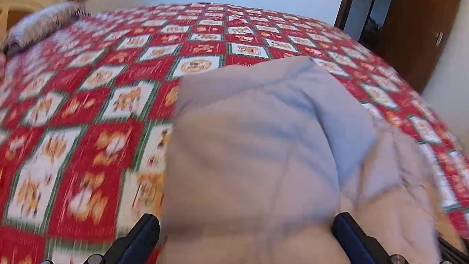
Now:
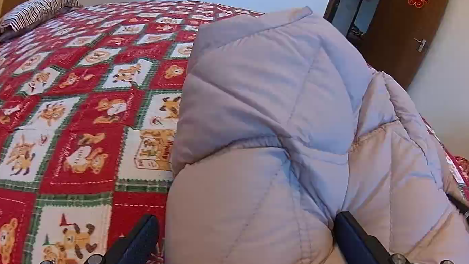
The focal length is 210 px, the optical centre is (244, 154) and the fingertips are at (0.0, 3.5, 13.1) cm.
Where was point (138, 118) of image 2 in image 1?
[135, 158]
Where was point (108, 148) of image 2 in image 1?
[107, 194]
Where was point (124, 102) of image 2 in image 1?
[122, 137]
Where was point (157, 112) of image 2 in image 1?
[155, 150]
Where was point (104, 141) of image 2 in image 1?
[103, 185]
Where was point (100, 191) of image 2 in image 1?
[102, 239]
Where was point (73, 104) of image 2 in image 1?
[74, 139]
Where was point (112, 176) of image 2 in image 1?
[111, 227]
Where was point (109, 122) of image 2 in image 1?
[108, 163]
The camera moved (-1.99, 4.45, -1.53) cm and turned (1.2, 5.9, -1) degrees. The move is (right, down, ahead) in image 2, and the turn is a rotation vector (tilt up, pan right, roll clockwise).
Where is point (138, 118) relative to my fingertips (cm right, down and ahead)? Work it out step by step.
Same point in image 1: (135, 158)
Lens distortion: too large to triangulate
Depth by eye ≈ 20.1 cm
Right of the camera ≈ -11.3 cm
Down from the camera ≈ -3.9 cm
From the fingertips = (right, down, depth) - fingertips = (-11.3, -3.9, 20.1) - (0.0, 3.5, 13.1) = (-11.3, -7.4, 7.0) cm
Would closing now pinch that exact spot? no
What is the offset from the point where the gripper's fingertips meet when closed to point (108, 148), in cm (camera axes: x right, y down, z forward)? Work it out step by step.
Same point in image 1: (107, 194)
Lens distortion: too large to triangulate
Depth by eye ≈ 16.6 cm
Right of the camera ≈ -12.7 cm
Down from the camera ≈ -0.6 cm
From the fingertips = (right, down, depth) - fingertips = (-12.7, -0.6, 16.6) - (0.0, 3.5, 13.1) = (-12.7, -4.1, 3.5) cm
Would closing now pinch that exact spot? no
